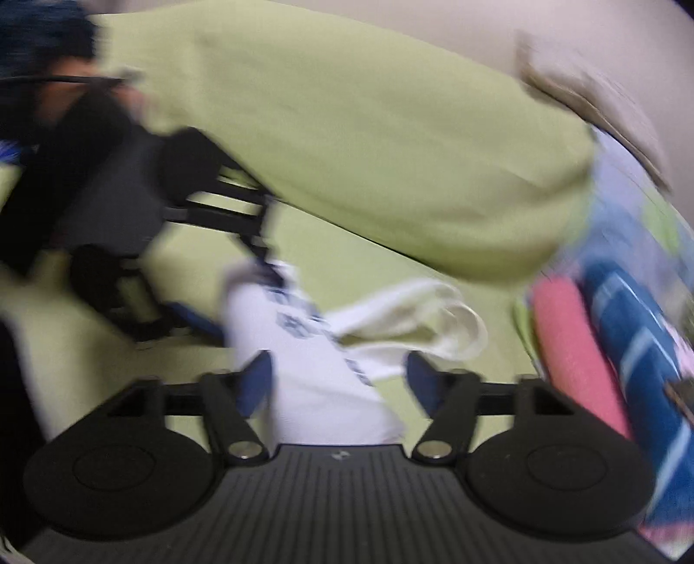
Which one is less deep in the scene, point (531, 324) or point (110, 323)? point (110, 323)
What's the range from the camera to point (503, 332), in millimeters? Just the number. 487
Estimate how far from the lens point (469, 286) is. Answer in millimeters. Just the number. 598
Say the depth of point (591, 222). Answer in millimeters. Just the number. 473
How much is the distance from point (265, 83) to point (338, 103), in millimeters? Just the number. 166
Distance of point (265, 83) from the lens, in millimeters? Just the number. 569
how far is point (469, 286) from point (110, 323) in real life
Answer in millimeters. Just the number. 588
